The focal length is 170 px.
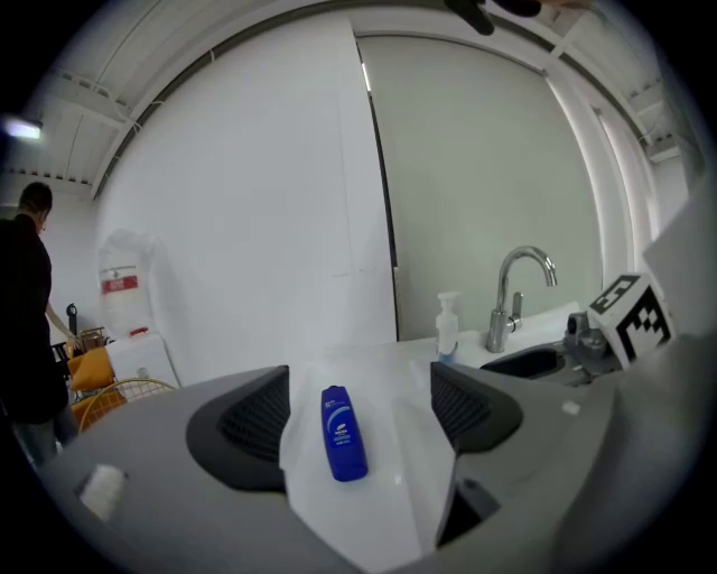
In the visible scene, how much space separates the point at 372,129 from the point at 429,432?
67.8 cm

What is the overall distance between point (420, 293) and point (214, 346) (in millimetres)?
765

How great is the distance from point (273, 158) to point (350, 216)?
308 millimetres

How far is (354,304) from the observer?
419mm

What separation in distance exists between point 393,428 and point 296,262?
415mm

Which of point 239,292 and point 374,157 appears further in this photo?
point 239,292

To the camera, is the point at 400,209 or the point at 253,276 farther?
the point at 400,209

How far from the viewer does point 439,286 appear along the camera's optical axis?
551mm

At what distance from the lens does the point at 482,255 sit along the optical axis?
1.737 feet

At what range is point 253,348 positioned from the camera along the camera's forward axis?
1.510 ft

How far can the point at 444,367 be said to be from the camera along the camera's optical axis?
76 mm

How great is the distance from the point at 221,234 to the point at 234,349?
14.86 inches

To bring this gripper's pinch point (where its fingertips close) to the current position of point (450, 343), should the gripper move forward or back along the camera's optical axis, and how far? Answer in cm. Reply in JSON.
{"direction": "forward", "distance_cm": 20.5}

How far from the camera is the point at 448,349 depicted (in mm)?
315

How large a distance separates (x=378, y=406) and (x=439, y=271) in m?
0.453

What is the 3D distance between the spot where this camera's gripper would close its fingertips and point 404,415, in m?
0.227

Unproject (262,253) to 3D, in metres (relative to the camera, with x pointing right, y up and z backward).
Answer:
(-0.273, 0.088, -0.427)

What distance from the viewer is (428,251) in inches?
21.34

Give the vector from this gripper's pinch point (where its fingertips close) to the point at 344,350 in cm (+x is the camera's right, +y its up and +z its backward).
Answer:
(-5.1, -11.7, -31.5)

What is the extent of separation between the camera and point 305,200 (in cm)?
40.1

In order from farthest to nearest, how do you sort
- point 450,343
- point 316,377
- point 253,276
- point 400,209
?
point 400,209 → point 253,276 → point 316,377 → point 450,343

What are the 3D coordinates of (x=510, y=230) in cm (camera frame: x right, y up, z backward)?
(57.9, 21.5, -51.0)

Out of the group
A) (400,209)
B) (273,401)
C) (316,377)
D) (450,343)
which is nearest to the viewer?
(273,401)

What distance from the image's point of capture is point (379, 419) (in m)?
0.241

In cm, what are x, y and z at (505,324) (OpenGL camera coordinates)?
(35.9, -9.7, -33.6)

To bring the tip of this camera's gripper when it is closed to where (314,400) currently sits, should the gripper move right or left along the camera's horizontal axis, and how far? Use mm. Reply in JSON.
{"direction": "left", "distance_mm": 102}

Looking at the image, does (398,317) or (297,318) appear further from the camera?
(398,317)
